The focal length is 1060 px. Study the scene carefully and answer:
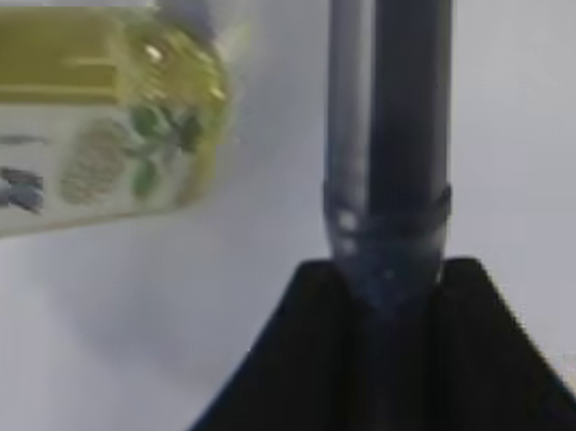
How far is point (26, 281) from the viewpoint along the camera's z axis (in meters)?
0.44

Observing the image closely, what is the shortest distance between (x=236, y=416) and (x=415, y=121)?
3.3 cm

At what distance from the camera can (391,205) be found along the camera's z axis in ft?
0.34

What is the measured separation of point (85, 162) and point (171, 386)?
106mm

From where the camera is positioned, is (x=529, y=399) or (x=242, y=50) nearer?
(x=529, y=399)

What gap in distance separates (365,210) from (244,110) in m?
0.24

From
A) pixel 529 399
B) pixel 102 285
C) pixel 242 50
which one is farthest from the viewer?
pixel 102 285

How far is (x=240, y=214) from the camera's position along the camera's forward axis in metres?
0.35

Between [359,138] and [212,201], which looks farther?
[212,201]

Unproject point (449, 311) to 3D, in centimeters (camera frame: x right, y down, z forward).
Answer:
(1.6, 0.9, 10.5)

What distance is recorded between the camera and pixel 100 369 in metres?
0.42

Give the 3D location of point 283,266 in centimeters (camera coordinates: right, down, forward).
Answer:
(-0.1, 1.6, 34.4)

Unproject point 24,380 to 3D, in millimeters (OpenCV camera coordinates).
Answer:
(-104, 64, 451)

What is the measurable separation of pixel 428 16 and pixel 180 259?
0.29 metres

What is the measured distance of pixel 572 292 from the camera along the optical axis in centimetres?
27.4

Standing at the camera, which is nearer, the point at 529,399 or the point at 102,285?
the point at 529,399

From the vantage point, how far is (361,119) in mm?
103

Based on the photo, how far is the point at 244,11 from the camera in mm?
342

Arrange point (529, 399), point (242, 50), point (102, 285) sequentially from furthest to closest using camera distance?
point (102, 285)
point (242, 50)
point (529, 399)

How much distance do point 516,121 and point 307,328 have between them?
0.619ft

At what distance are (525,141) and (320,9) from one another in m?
0.08

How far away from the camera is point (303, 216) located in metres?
0.34

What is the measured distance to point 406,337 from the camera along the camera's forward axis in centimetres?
11.1
